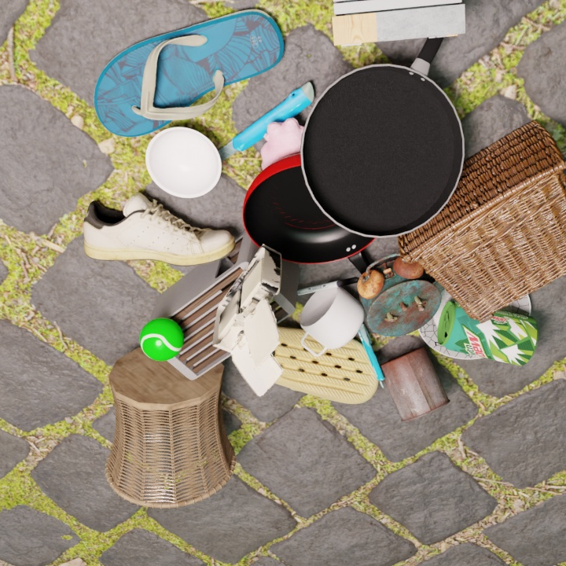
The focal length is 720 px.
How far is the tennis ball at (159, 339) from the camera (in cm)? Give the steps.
Opposite edges: (139, 339), (184, 339)
Actual size parallel to the image plane ≈ 6.8 cm
Size in pixels = 184 - 139 = 45 px
Distance from the camera = focal length · actual size / size in pixels = 720 · 6.8 / 45 = 108.8 cm
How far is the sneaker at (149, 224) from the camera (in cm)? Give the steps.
Opposite edges: (82, 226), (234, 237)
Actual size parallel to the image plane ≈ 23.5 cm
Size in pixels = √((234 - 82)² + (237 - 226)²) = 152 px
Distance from the camera = focal length · actual size / size in pixels = 720 · 23.5 / 152 = 111.3 cm
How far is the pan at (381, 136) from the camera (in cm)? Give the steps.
Opposite edges: (381, 64), (381, 237)
Actual size parallel to the image plane ≈ 23.0 cm
Size in pixels = 237 - 64 = 173 px
Distance from the camera = focal length · actual size / size in pixels = 720 · 23.0 / 173 = 95.7 cm
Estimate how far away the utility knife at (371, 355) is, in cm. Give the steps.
Opposite edges: (360, 326), (382, 386)
Actual size parallel to the image plane ≈ 10.8 cm
Size in pixels = √((382 - 360)² + (386 - 326)²) = 64 px
Distance from the camera = focal length · actual size / size in pixels = 720 · 10.8 / 64 = 121.5 cm
